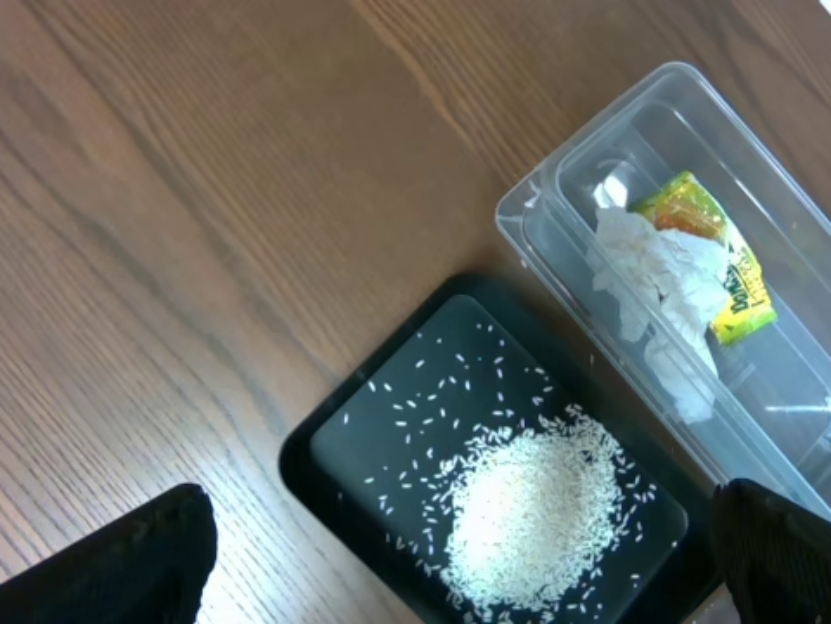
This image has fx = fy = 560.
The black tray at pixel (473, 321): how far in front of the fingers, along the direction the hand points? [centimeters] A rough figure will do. 30 centimeters ahead.
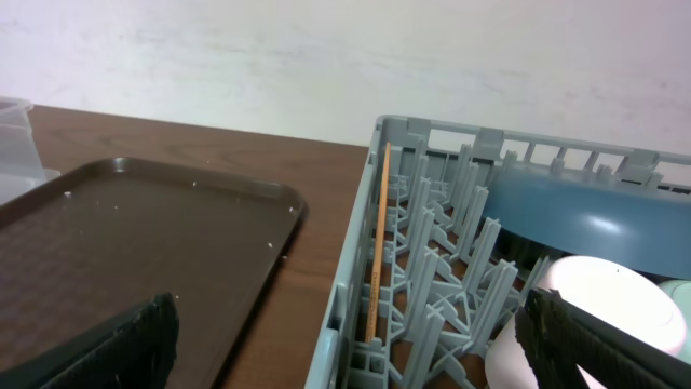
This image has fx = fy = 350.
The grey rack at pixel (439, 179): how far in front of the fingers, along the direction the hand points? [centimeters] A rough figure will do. 39 centimeters ahead.
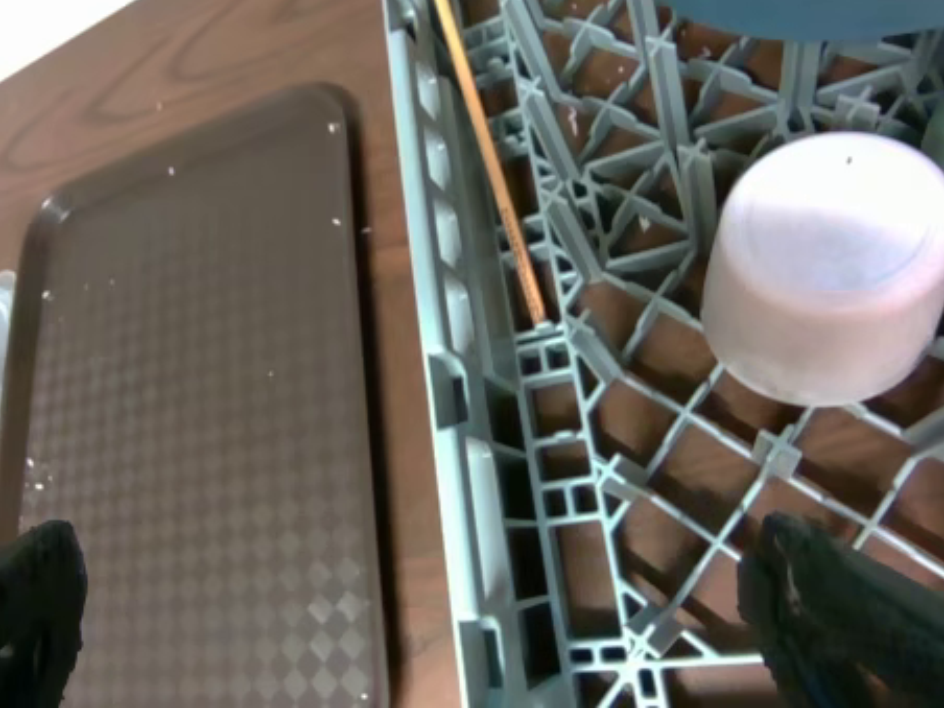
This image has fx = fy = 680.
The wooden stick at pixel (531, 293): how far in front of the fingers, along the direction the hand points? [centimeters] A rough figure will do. 24 centimeters ahead.
